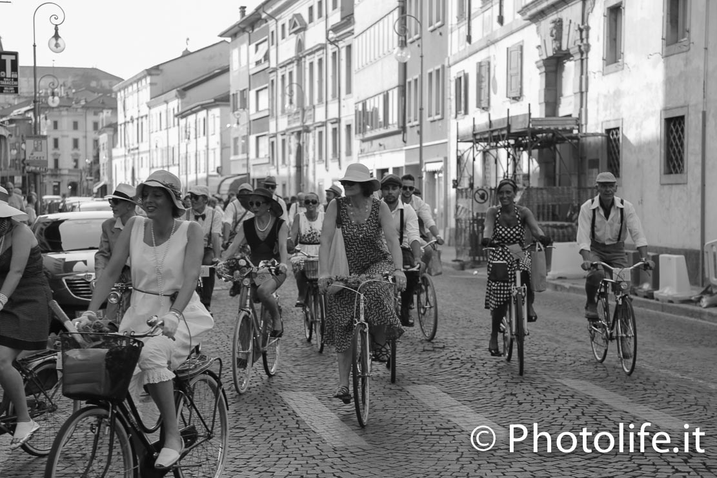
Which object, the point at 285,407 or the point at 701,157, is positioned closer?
the point at 285,407

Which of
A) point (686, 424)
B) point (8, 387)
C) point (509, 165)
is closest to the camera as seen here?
point (8, 387)

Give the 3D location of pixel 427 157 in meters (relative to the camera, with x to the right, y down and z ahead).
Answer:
(2.63, -3.10, 42.81)

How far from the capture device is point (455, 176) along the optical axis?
3819 cm

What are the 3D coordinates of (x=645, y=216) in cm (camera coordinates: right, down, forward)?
(621, -49, 2431)

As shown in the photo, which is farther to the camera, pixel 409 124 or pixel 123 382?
pixel 409 124

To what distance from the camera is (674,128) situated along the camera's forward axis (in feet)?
75.1

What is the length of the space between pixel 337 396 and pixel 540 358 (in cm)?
378

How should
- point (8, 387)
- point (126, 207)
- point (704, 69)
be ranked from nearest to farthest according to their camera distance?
point (8, 387) → point (126, 207) → point (704, 69)

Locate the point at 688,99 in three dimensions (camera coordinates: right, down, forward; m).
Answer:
(6.44, -2.72, 21.92)

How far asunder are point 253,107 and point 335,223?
68.9 metres

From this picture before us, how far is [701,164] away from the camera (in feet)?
70.5

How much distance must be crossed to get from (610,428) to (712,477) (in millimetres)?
1441

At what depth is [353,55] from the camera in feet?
178

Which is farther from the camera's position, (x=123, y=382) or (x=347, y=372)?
(x=347, y=372)

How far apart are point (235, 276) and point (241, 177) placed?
60.1m

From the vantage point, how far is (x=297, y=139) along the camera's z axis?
214 feet

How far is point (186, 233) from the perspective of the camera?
580 cm

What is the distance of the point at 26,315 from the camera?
645 cm

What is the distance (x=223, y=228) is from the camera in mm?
15930

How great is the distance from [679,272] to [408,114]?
28.2 m

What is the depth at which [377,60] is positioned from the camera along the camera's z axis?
48.8 metres

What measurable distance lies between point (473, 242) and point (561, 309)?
35.4 ft
